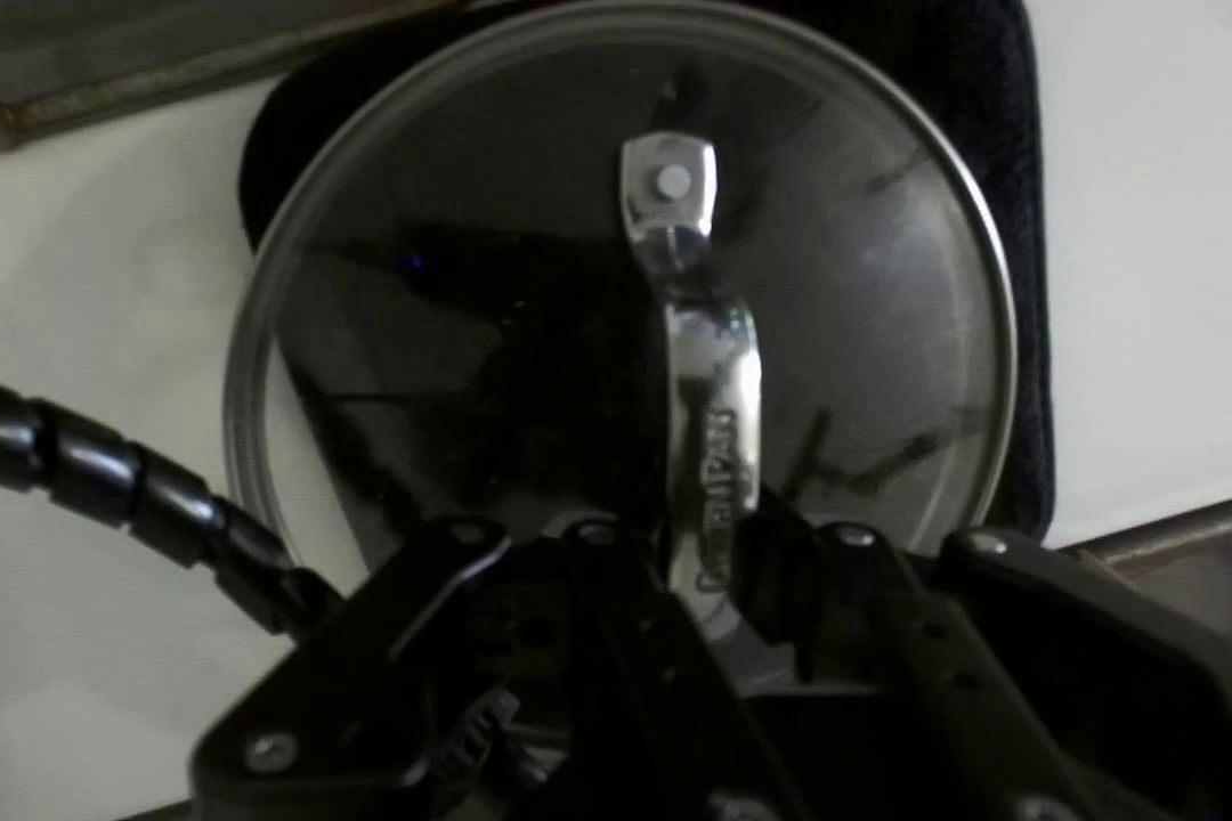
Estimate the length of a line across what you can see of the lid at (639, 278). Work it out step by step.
True size ≈ 16.2 cm
Endpoints: (251, 287), (1004, 270)
Size in pixels = √((1004 − 251)² + (287 − 270)²) = 753 px
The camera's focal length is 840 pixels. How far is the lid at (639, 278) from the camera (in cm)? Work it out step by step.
Distance = focal length × true size / size in pixels = 840 × 16.2 / 753 = 18.1 cm
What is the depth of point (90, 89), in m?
0.18
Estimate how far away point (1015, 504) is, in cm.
22.1
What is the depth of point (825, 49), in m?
0.16
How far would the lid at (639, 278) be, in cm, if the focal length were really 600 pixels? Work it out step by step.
Distance = focal length × true size / size in pixels = 600 × 16.2 / 753 = 12.9 cm
